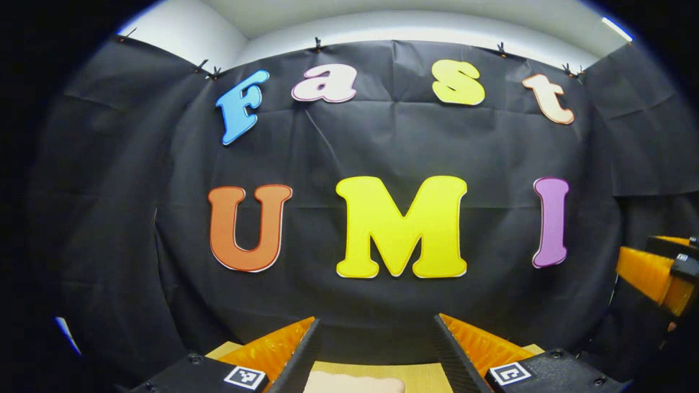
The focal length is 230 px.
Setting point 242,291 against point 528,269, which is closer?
point 528,269

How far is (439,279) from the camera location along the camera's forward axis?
0.452 m

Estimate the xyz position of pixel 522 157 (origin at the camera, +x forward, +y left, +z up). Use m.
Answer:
(0.435, -0.418, 0.125)

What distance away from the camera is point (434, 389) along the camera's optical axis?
31.6 cm

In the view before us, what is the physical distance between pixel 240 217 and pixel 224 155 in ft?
0.783

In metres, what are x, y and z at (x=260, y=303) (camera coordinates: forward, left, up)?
(0.521, 0.251, -0.316)

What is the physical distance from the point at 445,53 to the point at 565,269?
0.823m

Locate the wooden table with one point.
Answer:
(435, 391)

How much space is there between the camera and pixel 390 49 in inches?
24.11

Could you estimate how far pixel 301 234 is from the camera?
541 mm

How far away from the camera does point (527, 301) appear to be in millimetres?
372

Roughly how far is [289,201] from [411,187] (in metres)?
0.303

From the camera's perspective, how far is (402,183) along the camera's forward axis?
1.672 feet

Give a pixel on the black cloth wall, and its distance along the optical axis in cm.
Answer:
(381, 139), 54.5 cm

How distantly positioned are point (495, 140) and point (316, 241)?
535 mm

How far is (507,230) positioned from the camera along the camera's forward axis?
425 millimetres

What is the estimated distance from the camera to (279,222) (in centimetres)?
56.0

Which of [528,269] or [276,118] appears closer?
[528,269]
